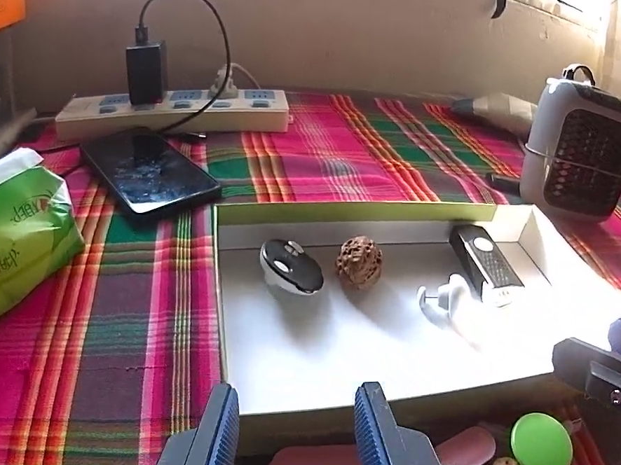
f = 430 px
If you cut the photo in half but wanted to keep the silver-black lighter-like block at 487,263, which half would you keep, right or left?
right
Someone says the green round disc is farther from the camera than the silver-black lighter-like block at 487,263. Are they right?
no
In a vertically flipped version of this photo, is the green round disc on the right or left?
right
Would it be wrong to deny that the power strip is to the right of the green round disc, from the camera's perspective?
no
Tracing a straight line with your finger from the power strip toward the shallow white box lid, do you move left or right?
right
If the picture were mirrored vertically, on which side of the phone would the silver-black lighter-like block at 487,263 show up, right or left?
right
